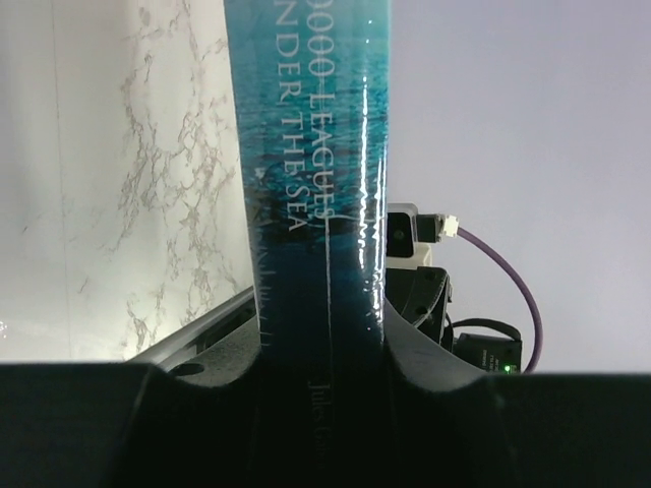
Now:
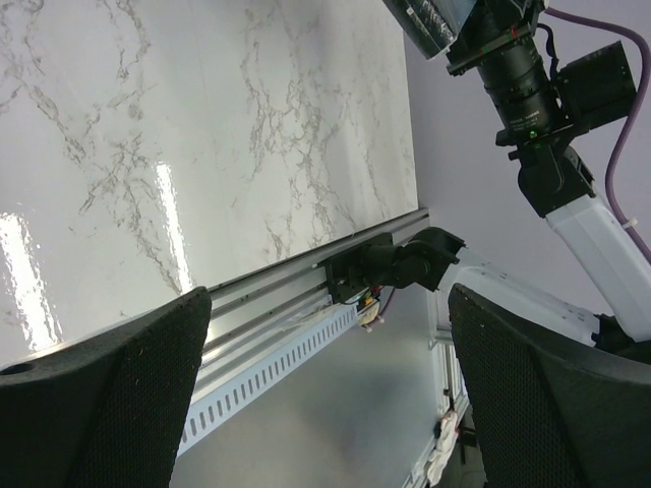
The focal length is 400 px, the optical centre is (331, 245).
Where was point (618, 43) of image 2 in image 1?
moved
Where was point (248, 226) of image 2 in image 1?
[102, 315]
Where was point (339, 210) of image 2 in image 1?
[221, 273]
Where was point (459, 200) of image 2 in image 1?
hidden
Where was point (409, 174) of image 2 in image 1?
hidden
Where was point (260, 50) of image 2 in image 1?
[154, 67]
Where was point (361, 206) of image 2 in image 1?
[244, 263]
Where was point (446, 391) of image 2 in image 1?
hidden
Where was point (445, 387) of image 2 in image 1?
hidden
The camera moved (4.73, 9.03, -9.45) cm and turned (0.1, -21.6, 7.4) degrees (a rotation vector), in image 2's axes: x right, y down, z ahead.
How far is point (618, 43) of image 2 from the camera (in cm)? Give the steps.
Same point in image 1: it moved, so can't triangulate
Depth by eye ≈ 38.2 cm
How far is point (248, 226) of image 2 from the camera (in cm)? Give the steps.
Same point in image 1: (102, 315)
Lens distortion: small
Corrected for the turn = (102, 315) rotated by (-0.1, 21.6, -7.4) degrees = (282, 324)
Disparity in y = 324 - 226 = 98 px
Pixels from centre = 324 - 245 = 79 px
Depth = (focal length · move down - pixels from centre · move ahead) / disparity = (400 · 9.03 - 79 · (-9.45)) / 98 = (3612 - (-746.55)) / 98 = 4358.55 / 98 = 44.5 cm
